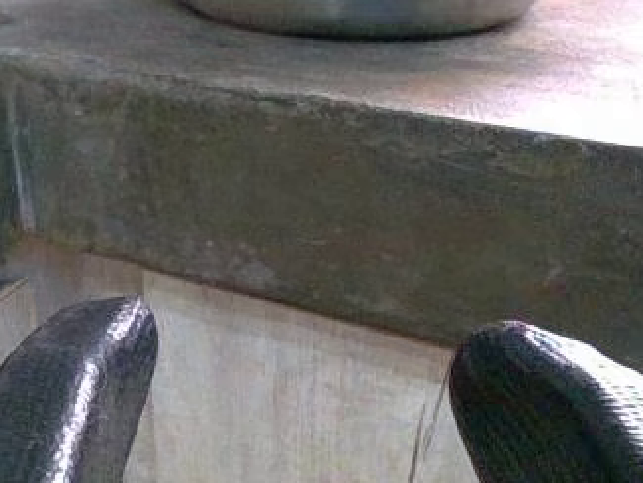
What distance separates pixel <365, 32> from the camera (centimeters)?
Approximately 29.8 centimeters.
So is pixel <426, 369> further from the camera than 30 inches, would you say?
No.
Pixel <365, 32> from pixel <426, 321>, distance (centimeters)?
Approximately 11.0 centimeters.
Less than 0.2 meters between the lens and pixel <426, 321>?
No.
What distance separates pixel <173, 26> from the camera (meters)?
Approximately 0.310 meters.
